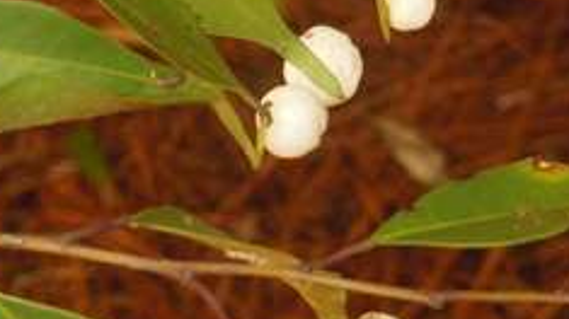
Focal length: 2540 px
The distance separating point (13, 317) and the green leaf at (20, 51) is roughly 3.4cm.
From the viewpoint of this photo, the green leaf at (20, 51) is 32.3cm away.
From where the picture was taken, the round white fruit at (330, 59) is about 33.8cm away.
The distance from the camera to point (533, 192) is 33.5cm.
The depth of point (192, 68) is 30.0cm.
